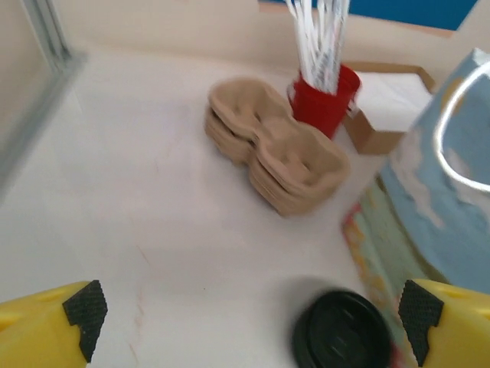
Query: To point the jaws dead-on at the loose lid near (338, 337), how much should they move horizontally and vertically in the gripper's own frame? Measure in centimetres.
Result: Right by 8.8 centimetres, down by 18.7 centimetres.
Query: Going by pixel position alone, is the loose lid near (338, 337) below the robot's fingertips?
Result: Yes.
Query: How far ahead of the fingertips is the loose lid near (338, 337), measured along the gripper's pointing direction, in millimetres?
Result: Roughly 127 millimetres.
